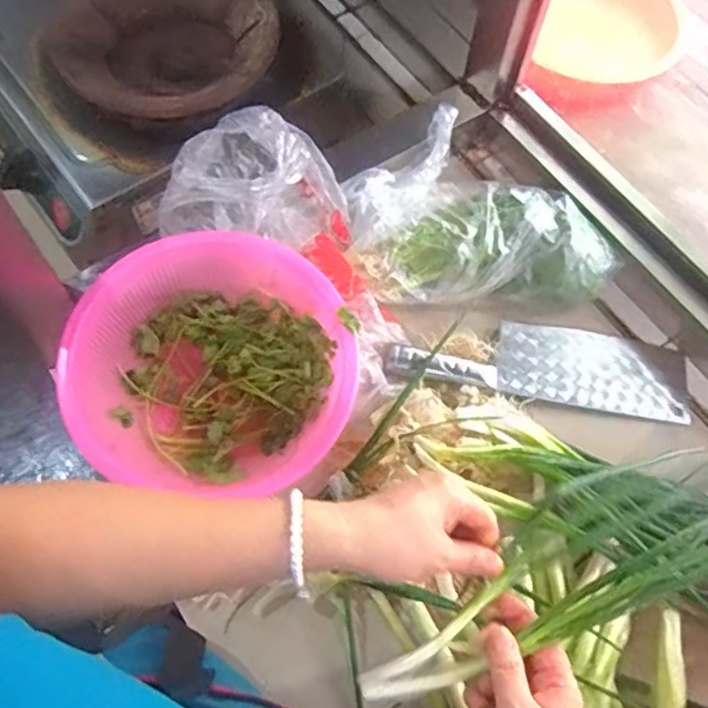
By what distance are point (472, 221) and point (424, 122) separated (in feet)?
0.413

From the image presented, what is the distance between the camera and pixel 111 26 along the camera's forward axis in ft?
2.497

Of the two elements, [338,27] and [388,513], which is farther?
[338,27]

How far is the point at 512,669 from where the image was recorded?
1.291ft

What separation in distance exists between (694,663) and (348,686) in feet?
0.942

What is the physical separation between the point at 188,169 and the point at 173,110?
187mm

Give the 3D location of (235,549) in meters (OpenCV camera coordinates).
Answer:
(-0.063, 0.104, 0.354)

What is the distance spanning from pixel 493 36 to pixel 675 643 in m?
0.589

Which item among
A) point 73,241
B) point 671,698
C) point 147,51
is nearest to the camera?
point 671,698

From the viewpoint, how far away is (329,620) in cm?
55.1

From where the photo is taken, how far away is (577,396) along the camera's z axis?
2.105ft

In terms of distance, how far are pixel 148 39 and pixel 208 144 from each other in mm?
329

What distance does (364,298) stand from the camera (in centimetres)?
62.4

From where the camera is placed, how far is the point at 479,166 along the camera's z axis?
30.57 inches

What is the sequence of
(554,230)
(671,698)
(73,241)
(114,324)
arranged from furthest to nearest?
(73,241), (554,230), (114,324), (671,698)

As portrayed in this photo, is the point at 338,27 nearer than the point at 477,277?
No

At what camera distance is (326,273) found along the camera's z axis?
61.4 centimetres

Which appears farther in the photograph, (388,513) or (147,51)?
(147,51)

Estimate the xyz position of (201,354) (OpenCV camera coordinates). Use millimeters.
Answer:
(-143, 0, 624)

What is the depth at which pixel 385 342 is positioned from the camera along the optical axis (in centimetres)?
64.4

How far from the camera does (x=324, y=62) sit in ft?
2.462

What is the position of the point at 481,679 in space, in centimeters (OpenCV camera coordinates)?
(7.8, 20.1, 41.0)

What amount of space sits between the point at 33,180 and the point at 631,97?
84.44 inches
